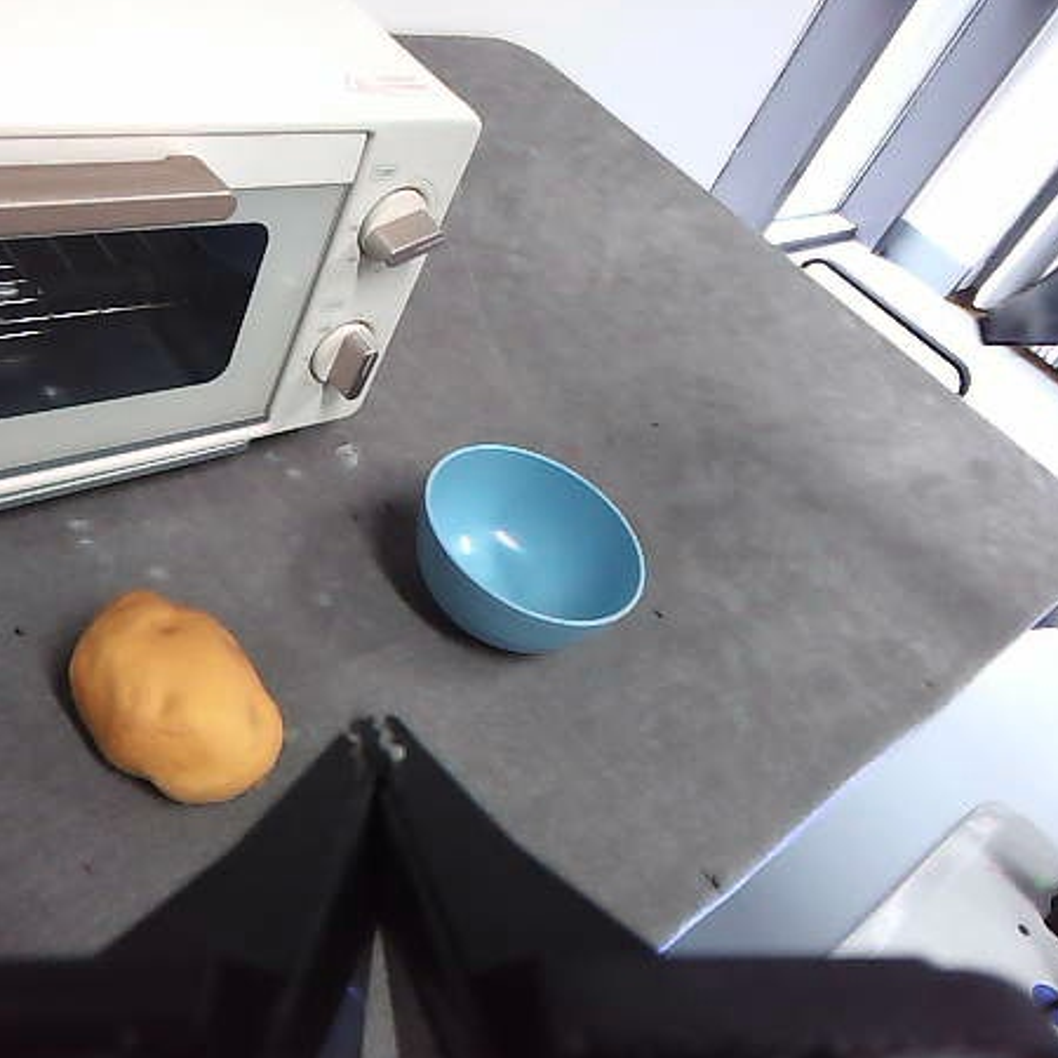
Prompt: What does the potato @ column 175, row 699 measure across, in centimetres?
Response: 6.7 centimetres

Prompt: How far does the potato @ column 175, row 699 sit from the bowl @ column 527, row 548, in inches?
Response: 9.8 inches

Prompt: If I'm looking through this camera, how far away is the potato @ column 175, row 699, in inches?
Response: 15.6 inches

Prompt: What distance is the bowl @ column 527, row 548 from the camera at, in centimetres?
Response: 58.1 centimetres

